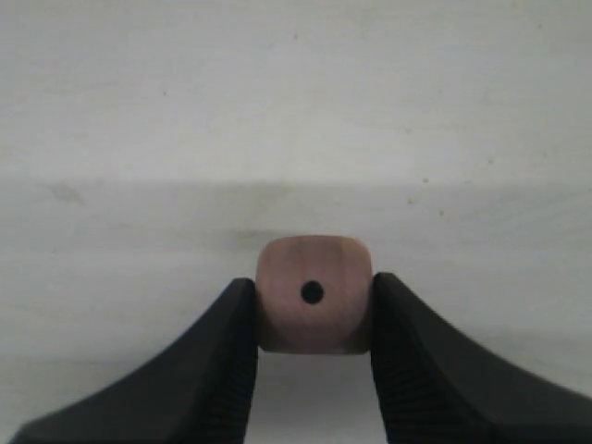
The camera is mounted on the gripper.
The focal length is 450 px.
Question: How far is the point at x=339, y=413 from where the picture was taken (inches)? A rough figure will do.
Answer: 3 inches

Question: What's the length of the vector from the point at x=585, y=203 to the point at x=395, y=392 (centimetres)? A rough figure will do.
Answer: 15 centimetres

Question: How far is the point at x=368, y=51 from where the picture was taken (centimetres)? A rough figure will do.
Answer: 17 centimetres

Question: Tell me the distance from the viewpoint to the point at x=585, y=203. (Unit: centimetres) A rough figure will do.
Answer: 18 centimetres

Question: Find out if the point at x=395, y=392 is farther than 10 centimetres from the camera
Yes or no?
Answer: no

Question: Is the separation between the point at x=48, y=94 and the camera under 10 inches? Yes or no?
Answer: yes

